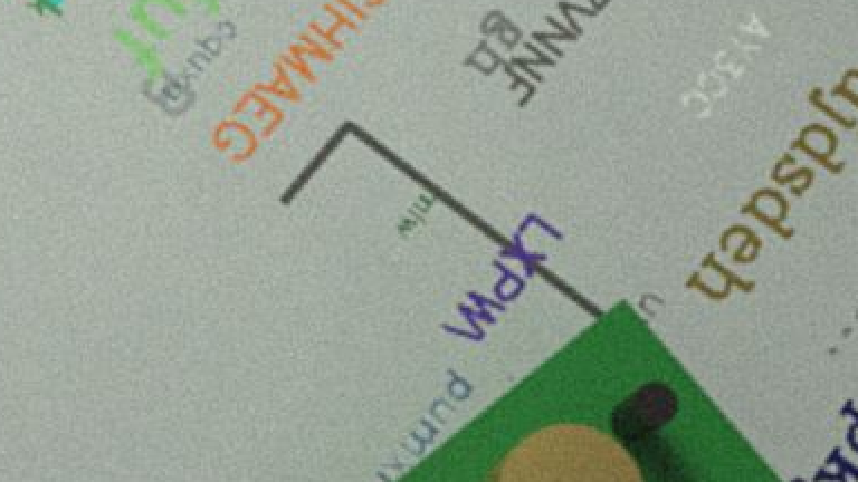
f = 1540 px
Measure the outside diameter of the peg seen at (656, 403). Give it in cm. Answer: roughly 1.0cm
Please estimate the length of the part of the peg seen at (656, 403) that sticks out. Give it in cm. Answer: roughly 2.6cm
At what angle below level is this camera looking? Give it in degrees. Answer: roughly 74 degrees
